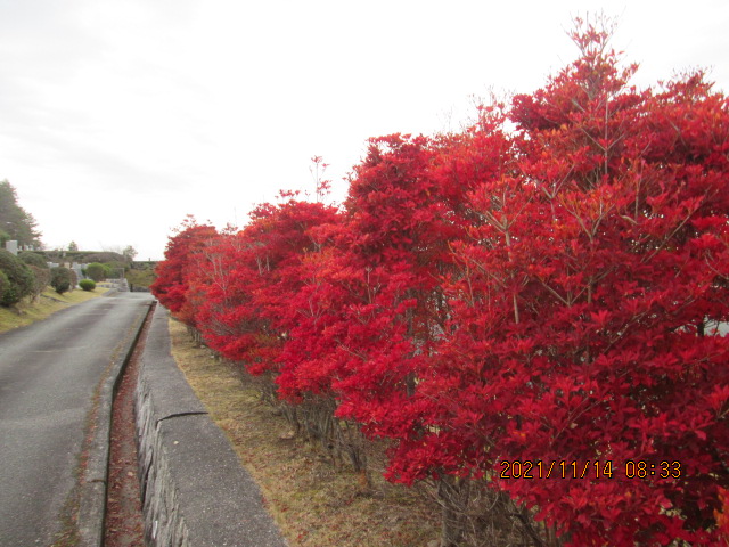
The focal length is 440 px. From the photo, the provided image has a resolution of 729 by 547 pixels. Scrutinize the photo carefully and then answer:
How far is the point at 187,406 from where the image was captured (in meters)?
6.88

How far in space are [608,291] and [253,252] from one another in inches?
213

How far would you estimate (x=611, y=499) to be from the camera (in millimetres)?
1867

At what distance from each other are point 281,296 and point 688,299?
453 cm

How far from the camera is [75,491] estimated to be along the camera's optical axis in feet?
17.6

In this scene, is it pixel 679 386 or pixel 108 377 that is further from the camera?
pixel 108 377

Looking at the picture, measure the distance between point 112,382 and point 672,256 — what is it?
11.3m

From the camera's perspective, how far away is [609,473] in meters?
2.03

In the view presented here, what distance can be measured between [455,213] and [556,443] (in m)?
2.89

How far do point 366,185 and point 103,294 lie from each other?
131 ft

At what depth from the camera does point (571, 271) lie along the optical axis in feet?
8.07

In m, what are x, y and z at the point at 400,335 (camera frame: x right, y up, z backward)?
(0.30, -0.52, -3.66)

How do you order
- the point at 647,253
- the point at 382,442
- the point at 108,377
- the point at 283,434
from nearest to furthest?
1. the point at 647,253
2. the point at 382,442
3. the point at 283,434
4. the point at 108,377

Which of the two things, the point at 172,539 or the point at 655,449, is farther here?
the point at 172,539

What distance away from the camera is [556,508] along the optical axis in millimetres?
2012

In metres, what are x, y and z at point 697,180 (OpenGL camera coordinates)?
(1.85, 0.52, -2.44)

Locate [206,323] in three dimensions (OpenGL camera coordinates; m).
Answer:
(-3.18, -1.00, -8.84)

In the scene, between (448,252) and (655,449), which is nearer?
(655,449)

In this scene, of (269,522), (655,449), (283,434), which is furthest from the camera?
(283,434)

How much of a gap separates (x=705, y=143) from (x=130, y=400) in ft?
36.2

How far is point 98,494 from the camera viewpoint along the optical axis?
5.35 metres

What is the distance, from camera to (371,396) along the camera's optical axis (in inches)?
138

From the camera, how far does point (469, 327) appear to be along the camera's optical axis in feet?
8.56
